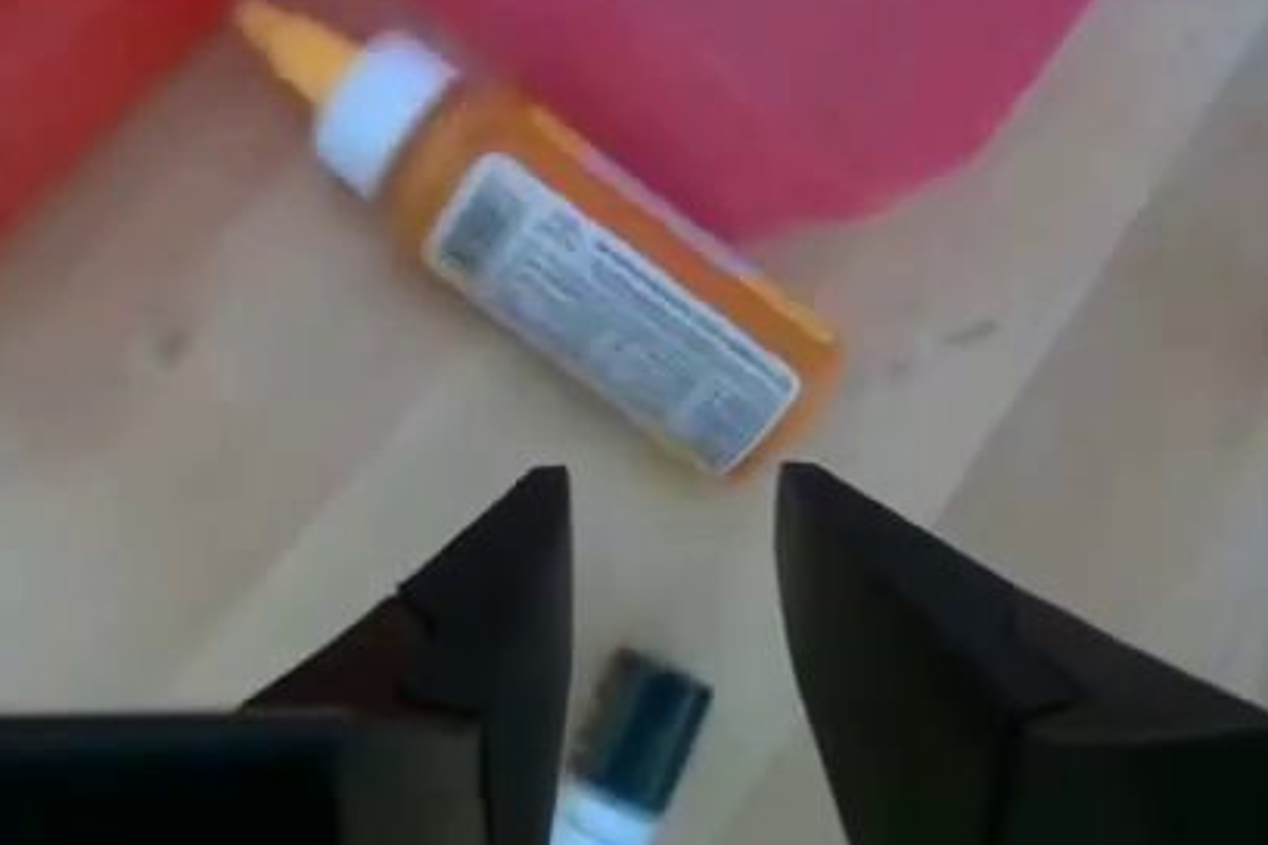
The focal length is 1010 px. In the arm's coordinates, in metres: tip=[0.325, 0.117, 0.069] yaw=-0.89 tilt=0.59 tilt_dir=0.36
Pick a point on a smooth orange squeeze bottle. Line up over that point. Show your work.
Smooth orange squeeze bottle: pixel (585, 284)
Spot straight below the gripper: (541, 516)
Error right in the image ≈ 0.003 m
Error up in the image ≈ 0.037 m
Image right, in the arm's axes = (cos(yaw), sin(yaw)) = (cos(-0.89), sin(-0.89)) = (0.629, -0.777)
Image up, in the arm's axes = (-sin(yaw), cos(yaw)) = (0.777, 0.629)
Move = error right * image right + error up * image up = 0.003 * (0.629, -0.777) + 0.037 * (0.777, 0.629) = (0.031, 0.021) m
New position = tip + move = (0.325, 0.117) + (0.031, 0.021) = (0.356, 0.138) m
Distance to move = sqrt(0.031^2 + 0.021^2) = 0.037 m
Lined up before moving (within 0.02 m)? 0.037 >= 0.02, so no
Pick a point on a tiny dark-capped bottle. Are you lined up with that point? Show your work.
Tiny dark-capped bottle: pixel (629, 750)
Spot straight below the gripper: (541, 516)
Error right in the image ≈ 0.013 m
Error up in the image ≈ -0.038 m
Image right, in the arm's axes = (cos(yaw), sin(yaw)) = (cos(-0.89), sin(-0.89)) = (0.629, -0.777)
Image up, in the arm's axes = (-sin(yaw), cos(yaw)) = (0.777, 0.629)
Move = error right * image right + error up * image up = 0.013 * (0.629, -0.777) + (-0.038) * (0.777, 0.629) = (-0.021, -0.034) m
New position = tip + move = (0.325, 0.117) + (-0.021, -0.034) = (0.304, 0.083) m
Distance to move = sqrt((-0.021)^2 + (-0.034)^2) = 0.040 m
Lined up (within 0.02 m)? 0.040 >= 0.02, so no
